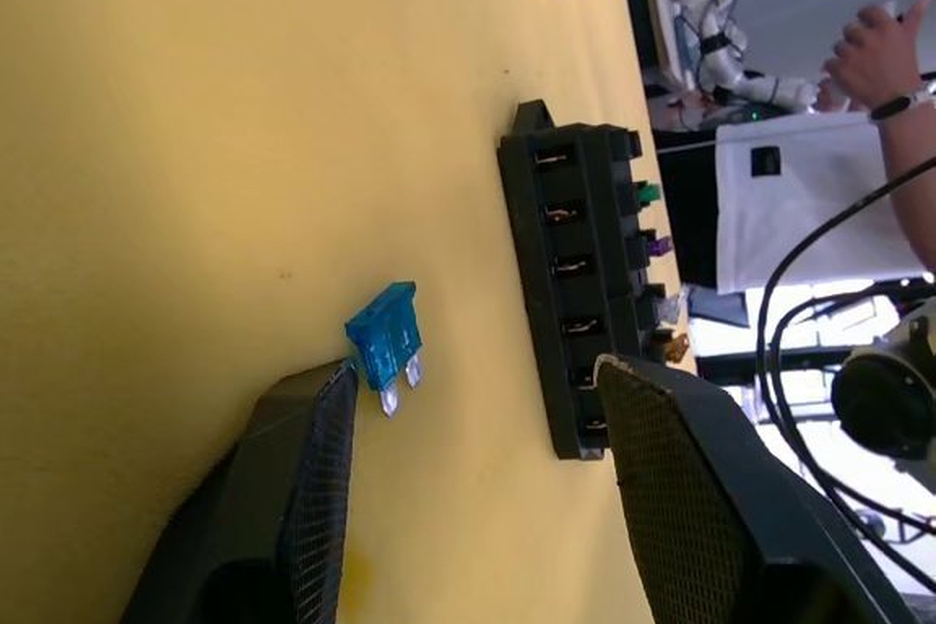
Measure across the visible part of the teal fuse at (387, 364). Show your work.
True size ~ 2.0 cm
Opposite edges: (379, 295), (393, 415)
Size in pixels = sqrt((393 - 379)**2 + (415 - 295)**2) = 121 px
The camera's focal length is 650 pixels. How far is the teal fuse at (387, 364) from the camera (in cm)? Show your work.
Distance = focal length * true size / size in pixels = 650 * 2.0 / 121 = 10.7 cm
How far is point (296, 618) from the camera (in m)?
0.06
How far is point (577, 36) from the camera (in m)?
0.30
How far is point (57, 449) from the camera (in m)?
0.06
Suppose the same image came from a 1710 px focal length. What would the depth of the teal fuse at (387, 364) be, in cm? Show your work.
Distance = focal length * true size / size in pixels = 1710 * 2.0 / 121 = 28.3 cm
